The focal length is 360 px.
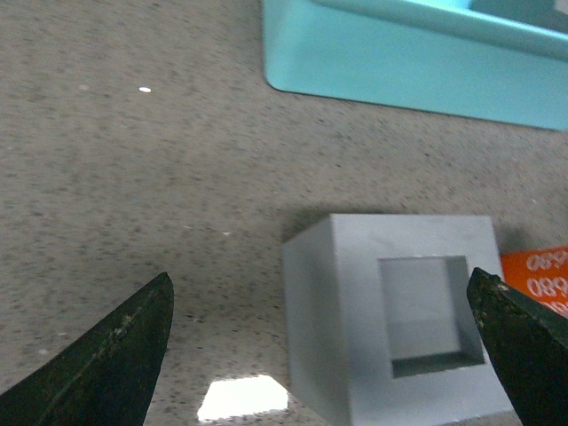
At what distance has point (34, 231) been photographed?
0.609 ft

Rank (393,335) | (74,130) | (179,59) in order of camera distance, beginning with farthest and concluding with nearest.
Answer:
(179,59)
(74,130)
(393,335)

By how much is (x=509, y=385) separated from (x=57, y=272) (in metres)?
0.199

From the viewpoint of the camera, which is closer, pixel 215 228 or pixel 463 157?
pixel 215 228

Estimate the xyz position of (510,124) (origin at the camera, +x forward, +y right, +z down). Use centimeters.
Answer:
(31.8, 20.6, -8.5)

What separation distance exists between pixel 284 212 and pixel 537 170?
24.3 centimetres

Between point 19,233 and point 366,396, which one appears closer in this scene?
point 366,396

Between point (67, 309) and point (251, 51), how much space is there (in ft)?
0.676

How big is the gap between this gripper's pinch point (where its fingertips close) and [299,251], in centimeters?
9.2

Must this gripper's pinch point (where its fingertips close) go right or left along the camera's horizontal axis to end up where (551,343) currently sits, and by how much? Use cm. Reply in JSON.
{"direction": "right", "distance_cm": 4.6}

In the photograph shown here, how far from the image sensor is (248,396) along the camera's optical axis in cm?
19.4

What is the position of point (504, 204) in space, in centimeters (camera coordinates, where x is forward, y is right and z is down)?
(28.9, 18.2, -1.1)

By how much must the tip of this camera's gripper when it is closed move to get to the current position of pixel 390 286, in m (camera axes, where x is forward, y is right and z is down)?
(0.064, 0.040, 0.013)

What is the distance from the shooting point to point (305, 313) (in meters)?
0.183

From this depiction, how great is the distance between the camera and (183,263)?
20.3 centimetres

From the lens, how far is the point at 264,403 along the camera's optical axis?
19.6cm

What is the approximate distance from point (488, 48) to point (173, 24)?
0.667 feet

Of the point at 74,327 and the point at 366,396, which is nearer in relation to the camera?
the point at 366,396

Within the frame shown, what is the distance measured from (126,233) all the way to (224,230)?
5.5cm

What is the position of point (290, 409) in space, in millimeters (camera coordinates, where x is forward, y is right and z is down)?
(199, 4, 108)

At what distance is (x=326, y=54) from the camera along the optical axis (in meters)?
0.210

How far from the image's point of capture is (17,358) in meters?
0.168

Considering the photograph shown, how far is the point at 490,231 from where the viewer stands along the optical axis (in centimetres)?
17.6

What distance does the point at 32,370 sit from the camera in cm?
16.9

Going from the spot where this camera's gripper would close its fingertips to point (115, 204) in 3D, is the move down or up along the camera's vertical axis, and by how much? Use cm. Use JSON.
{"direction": "up", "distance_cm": 2.6}

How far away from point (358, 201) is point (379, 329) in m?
0.120

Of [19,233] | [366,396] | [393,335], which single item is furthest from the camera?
[19,233]
